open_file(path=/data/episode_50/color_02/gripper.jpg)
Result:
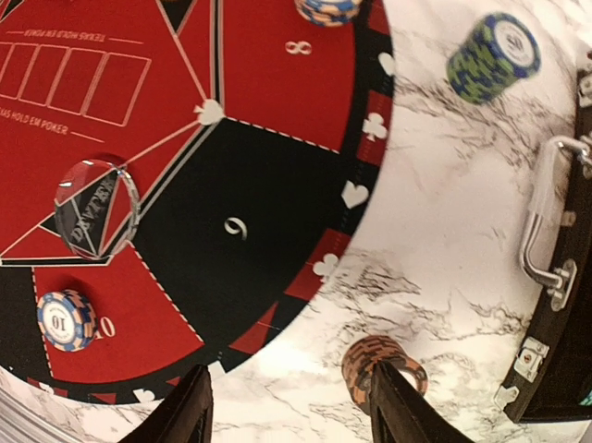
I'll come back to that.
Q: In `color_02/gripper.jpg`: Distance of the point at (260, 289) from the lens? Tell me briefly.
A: The depth is 6.9 in.
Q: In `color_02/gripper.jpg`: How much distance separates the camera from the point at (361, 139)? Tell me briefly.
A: About 6.8 in.
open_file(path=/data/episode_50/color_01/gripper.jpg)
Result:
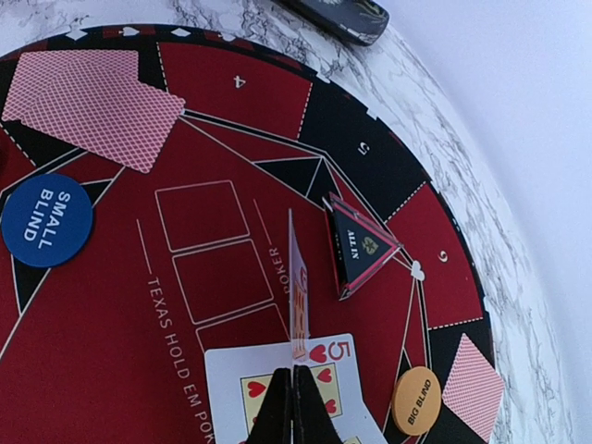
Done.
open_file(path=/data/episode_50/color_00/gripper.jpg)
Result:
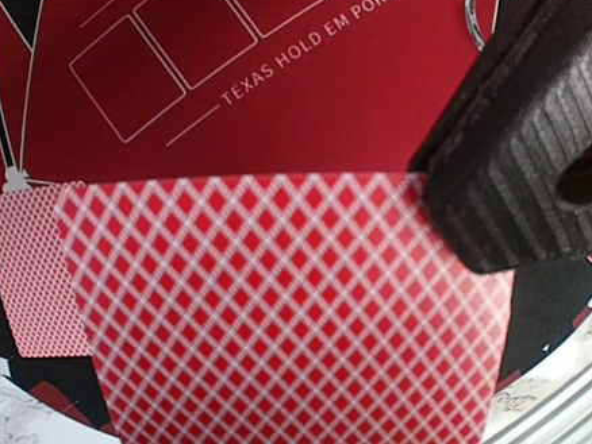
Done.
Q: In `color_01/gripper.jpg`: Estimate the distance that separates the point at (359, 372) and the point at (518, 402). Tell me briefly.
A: 9.5 in or so.
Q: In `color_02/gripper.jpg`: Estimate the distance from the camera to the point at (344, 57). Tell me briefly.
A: About 6.7 in.
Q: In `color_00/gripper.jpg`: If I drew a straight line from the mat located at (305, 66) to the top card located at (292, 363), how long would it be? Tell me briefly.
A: ~5.9 in
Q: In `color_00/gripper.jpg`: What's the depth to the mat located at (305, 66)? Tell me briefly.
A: Estimated at 7.3 in.
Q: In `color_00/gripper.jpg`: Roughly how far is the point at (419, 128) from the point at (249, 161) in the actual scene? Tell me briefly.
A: Looks like 3.0 in.
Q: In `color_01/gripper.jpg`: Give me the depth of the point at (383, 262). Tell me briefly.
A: I'd say 8.1 in.
